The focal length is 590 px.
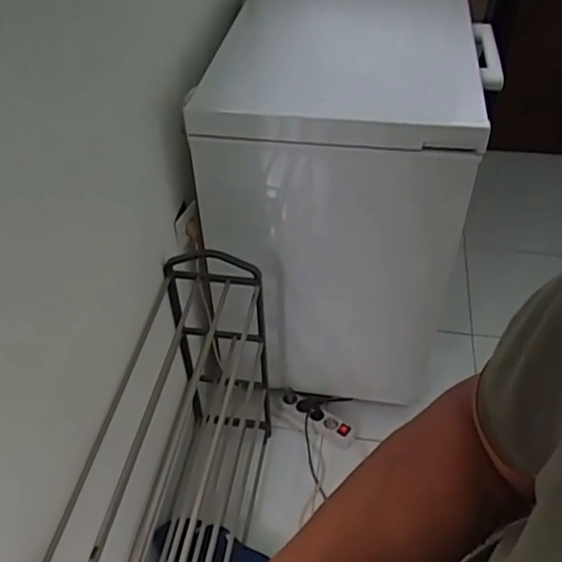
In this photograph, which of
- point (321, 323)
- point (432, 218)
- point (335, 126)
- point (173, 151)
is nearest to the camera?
point (335, 126)

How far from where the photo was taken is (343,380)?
161.6cm

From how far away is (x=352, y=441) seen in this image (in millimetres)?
1497

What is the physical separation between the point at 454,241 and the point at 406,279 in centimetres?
16.4

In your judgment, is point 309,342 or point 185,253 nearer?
point 185,253

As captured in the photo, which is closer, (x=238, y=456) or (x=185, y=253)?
(x=185, y=253)

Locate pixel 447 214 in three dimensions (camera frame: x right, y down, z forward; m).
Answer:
(0.337, -0.135, 1.205)

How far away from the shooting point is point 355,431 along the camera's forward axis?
1505 millimetres

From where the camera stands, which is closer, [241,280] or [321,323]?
[241,280]

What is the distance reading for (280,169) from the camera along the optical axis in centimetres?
108.4

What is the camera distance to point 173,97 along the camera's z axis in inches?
37.91

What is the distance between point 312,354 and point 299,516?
392 millimetres

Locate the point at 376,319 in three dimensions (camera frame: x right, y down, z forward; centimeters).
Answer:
(24.3, 9.8, 151.0)

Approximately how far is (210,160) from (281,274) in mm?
343

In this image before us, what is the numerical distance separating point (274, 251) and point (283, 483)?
0.60 m

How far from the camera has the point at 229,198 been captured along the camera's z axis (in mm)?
1150

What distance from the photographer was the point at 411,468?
0.35 m

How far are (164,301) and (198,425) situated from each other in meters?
0.46

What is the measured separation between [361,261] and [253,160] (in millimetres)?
383

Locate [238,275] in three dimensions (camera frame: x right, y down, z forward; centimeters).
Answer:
(-8.2, -1.1, 113.3)

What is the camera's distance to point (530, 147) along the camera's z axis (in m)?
2.01

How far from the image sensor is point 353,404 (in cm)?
154.5

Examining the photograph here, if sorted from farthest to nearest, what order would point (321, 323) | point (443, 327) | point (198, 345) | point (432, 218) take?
point (443, 327) → point (321, 323) → point (198, 345) → point (432, 218)
